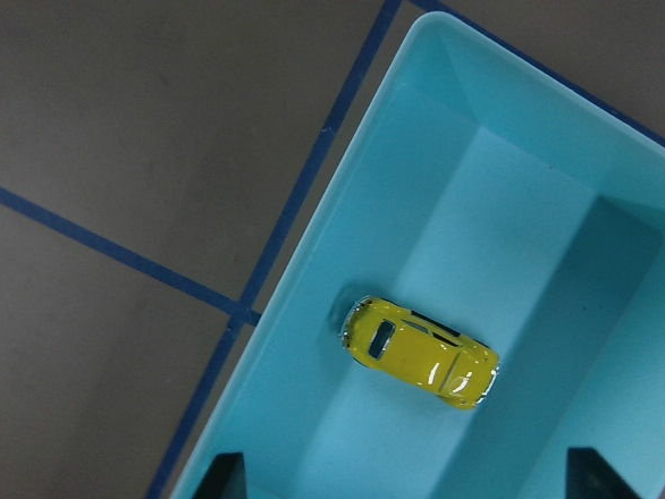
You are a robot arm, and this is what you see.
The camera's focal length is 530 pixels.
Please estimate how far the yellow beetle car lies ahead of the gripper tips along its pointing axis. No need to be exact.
177 mm.
